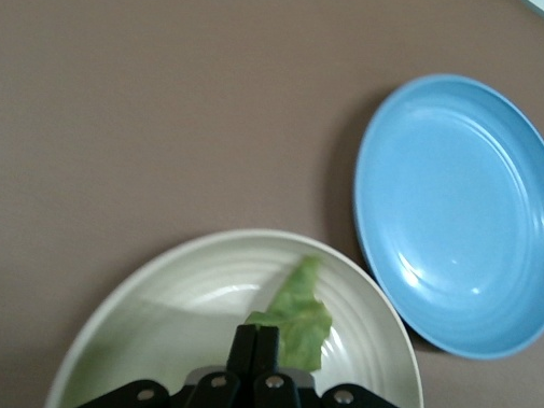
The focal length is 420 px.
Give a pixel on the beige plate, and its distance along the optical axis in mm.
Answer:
[173, 310], 218 mm

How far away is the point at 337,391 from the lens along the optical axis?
0.111 metres

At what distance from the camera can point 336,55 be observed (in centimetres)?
29.6

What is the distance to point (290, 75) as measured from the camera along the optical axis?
10.97 inches

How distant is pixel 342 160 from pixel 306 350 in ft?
0.412

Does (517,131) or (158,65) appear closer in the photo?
(158,65)

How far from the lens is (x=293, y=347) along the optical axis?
21.9 centimetres

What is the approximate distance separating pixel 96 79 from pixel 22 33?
4.2 centimetres

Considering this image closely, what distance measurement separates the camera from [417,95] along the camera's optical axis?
0.958 feet

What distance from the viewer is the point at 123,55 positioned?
240 millimetres

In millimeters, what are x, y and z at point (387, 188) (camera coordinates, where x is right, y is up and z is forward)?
(79, 10, 285)

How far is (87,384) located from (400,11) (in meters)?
0.329

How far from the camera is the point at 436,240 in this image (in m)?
0.293

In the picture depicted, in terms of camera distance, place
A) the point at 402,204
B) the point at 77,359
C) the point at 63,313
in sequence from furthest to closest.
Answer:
the point at 402,204
the point at 63,313
the point at 77,359

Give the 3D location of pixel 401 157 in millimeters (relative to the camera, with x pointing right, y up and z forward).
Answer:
(92, 33, 294)

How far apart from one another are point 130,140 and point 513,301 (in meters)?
0.286

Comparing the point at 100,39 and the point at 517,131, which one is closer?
the point at 100,39

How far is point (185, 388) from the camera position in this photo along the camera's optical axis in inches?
4.93

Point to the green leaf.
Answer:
(301, 315)
